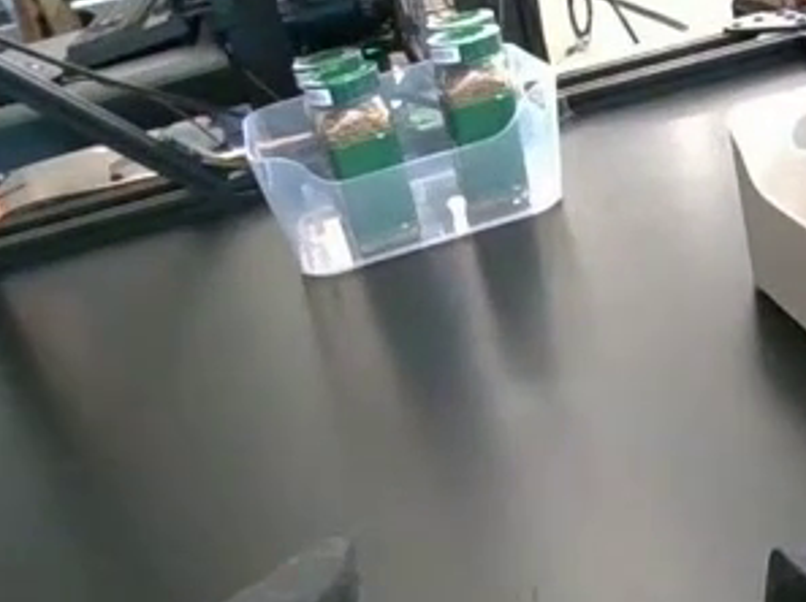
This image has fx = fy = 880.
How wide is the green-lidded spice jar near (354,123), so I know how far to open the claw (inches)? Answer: 1.7 in
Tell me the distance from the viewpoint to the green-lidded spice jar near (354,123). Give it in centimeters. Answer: 52.6 cm
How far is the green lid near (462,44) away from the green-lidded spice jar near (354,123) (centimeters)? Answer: 8.0 cm
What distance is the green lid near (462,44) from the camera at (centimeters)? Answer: 52.3 cm
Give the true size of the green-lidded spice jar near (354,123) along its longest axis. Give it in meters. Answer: 0.109 m
